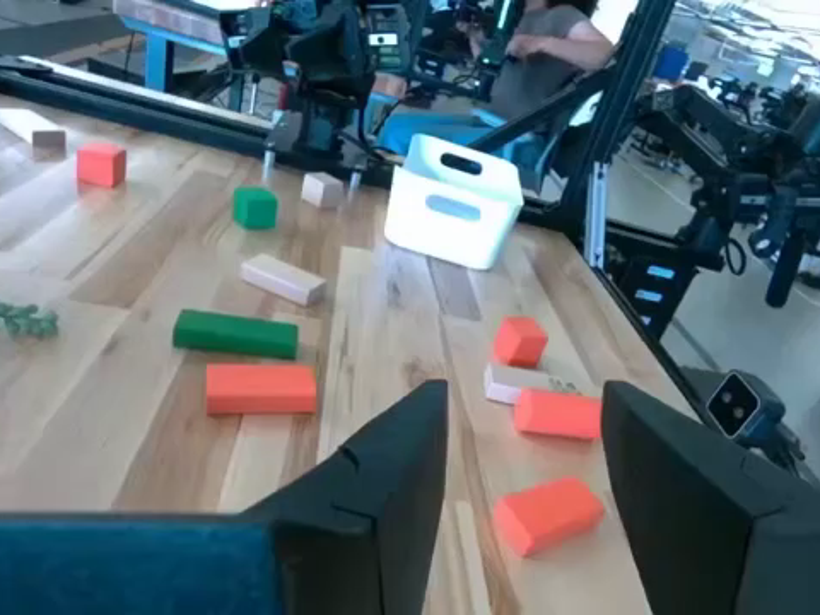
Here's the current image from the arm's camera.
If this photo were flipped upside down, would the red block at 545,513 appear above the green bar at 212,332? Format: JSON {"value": "yes"}
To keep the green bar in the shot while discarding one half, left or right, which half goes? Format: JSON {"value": "right"}
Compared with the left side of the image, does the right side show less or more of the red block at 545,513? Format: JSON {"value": "more"}
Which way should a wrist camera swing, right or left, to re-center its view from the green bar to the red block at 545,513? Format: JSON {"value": "right"}
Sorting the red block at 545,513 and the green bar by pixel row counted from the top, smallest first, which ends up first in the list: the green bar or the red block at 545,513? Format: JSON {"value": "the green bar"}
